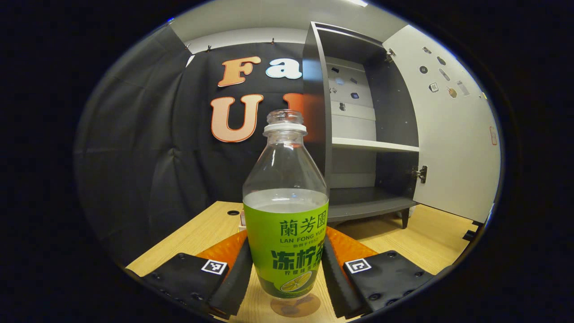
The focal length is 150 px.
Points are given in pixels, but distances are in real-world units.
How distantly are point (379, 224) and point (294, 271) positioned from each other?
54.7 centimetres

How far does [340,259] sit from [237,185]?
0.783 meters

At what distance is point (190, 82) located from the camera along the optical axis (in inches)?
26.46

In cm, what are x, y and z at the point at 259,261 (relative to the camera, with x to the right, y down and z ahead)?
(-2.1, 9.0, 8.7)

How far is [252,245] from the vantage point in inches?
3.64

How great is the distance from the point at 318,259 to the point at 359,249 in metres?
0.036

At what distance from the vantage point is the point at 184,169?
713 mm

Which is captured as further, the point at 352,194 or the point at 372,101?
the point at 372,101

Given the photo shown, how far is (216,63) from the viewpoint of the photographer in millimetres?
709

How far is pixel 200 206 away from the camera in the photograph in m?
0.792

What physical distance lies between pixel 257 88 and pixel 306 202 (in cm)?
84.9

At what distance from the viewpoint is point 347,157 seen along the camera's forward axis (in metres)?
0.573

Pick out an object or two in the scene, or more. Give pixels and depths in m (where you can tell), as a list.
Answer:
- coaster (295, 305)
- wooden table (202, 229): 0.411 m
- bottle (285, 211): 0.082 m

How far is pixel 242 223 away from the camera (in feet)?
1.219

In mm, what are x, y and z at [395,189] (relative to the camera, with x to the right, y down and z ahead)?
(437, 121, 442)

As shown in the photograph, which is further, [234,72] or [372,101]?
[234,72]

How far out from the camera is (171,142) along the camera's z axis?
0.644m

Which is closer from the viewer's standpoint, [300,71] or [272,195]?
[272,195]
